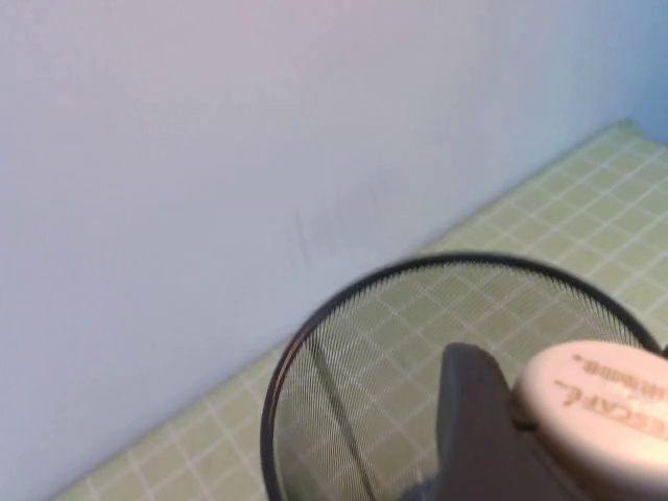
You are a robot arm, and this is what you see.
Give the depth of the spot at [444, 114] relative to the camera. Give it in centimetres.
72.1

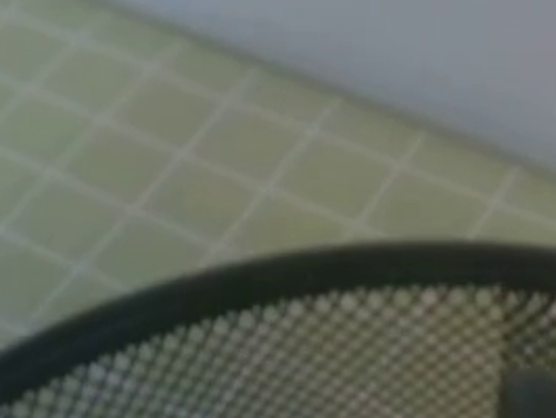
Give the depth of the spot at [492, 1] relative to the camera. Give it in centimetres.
46.5

